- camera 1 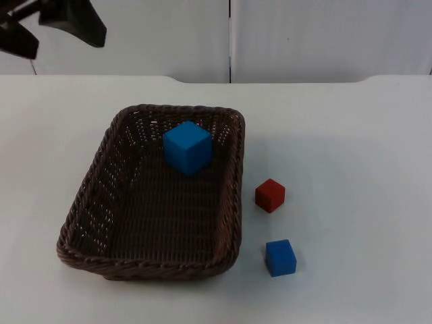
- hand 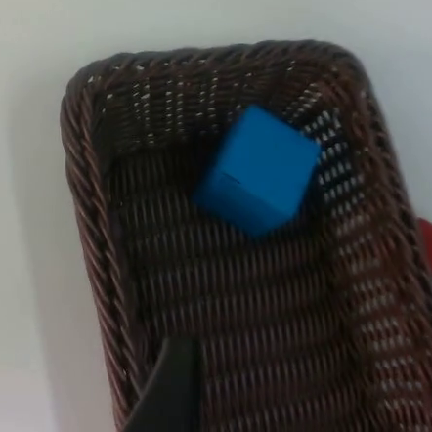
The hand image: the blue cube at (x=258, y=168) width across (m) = 0.054
